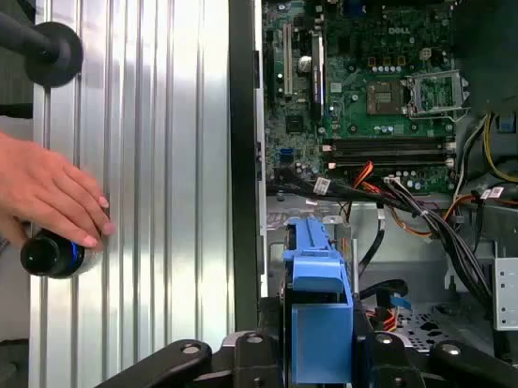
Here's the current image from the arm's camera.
[request] Does the black knob need to be pushed right or left to be horizontally centred in the photo?
[reply] right
[request] To reach the black knob, which is stationary, would the blue carrier move closer to the camera or farther from the camera?
[reply] farther
[request] Horizontally in the photo, is the path from the blue carrier to the black knob to the right or to the left?
[reply] left
